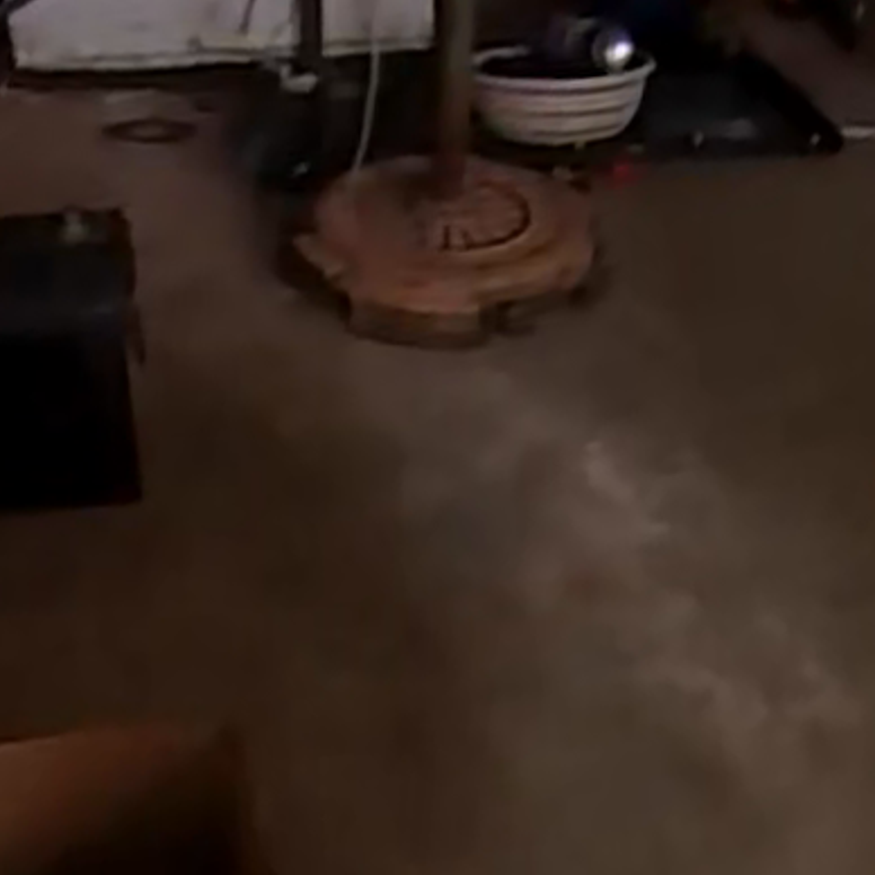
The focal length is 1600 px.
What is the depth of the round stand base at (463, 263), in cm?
179.1
